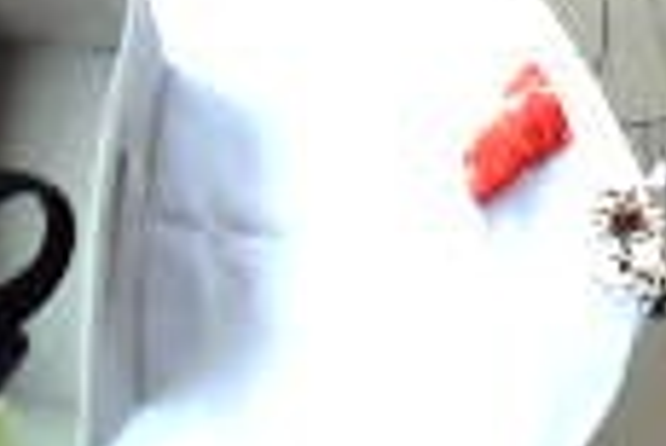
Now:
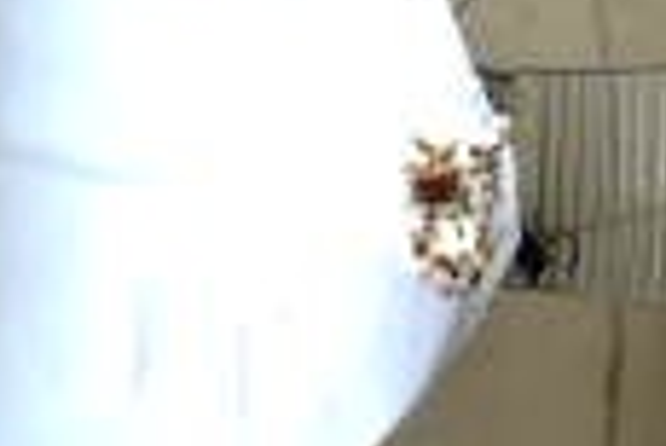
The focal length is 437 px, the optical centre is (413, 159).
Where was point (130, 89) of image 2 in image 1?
[403, 189]
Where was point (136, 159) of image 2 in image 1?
[413, 240]
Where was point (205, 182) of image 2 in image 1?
[463, 252]
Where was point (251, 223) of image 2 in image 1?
[496, 279]
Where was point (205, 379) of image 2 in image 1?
[468, 403]
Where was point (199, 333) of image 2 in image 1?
[465, 367]
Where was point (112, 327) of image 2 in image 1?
[401, 371]
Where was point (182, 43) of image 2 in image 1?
[434, 152]
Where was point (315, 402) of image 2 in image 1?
[542, 414]
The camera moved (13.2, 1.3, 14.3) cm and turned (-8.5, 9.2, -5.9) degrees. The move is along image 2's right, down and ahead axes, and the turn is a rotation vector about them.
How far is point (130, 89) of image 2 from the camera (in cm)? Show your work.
Same point in image 1: (403, 189)
Lens distortion: too large to triangulate
Depth ~ 29.1 cm
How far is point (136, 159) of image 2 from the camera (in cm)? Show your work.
Same point in image 1: (413, 240)
Lens distortion: too large to triangulate
Depth ~ 29.3 cm
